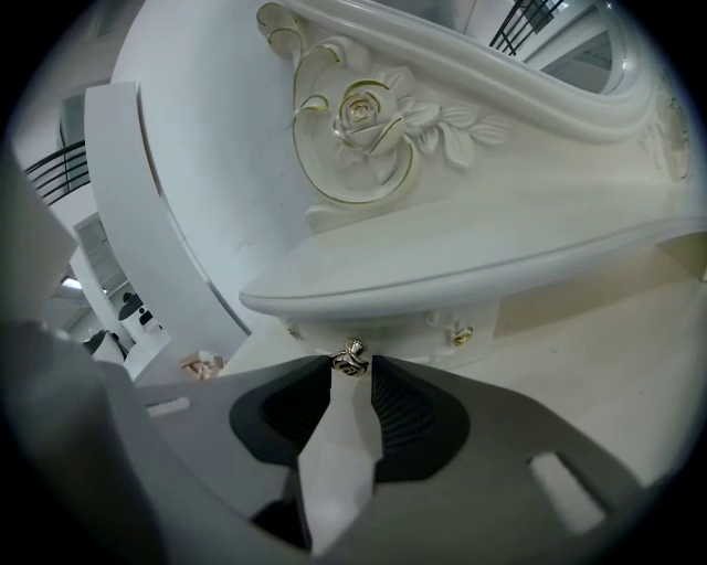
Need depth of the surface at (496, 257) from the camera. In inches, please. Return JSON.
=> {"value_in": 1.9}
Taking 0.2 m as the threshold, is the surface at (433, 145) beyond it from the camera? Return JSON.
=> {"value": false}
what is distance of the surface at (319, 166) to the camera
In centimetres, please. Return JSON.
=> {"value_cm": 16.0}
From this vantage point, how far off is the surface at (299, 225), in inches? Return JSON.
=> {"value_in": 10.9}
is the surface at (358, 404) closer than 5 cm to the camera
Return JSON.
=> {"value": false}
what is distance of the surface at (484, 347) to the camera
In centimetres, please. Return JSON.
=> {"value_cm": 9.1}
